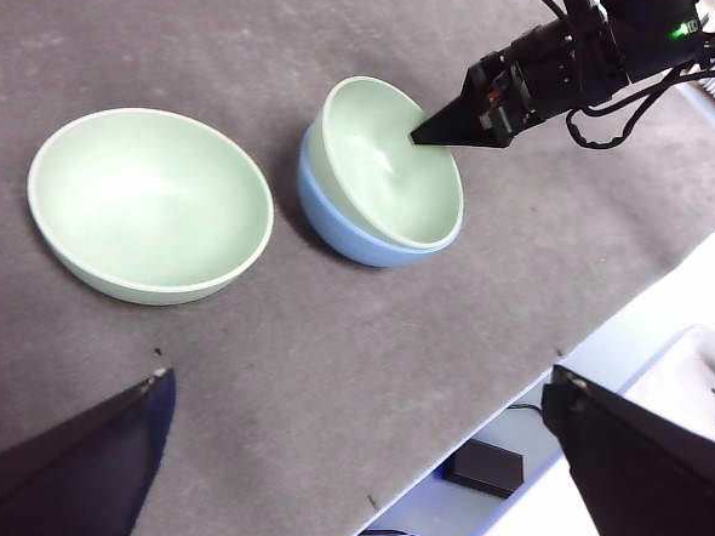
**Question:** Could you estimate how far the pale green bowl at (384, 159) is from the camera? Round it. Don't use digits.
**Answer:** forty-seven centimetres

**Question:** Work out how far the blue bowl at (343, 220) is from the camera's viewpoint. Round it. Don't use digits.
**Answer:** thirty-seven centimetres

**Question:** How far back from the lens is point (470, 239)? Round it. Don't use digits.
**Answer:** fifty-one centimetres

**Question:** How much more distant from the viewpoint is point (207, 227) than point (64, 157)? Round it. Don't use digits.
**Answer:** five centimetres

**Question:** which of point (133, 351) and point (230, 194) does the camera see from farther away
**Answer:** point (230, 194)

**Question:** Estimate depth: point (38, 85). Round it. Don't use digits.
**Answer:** forty-one centimetres

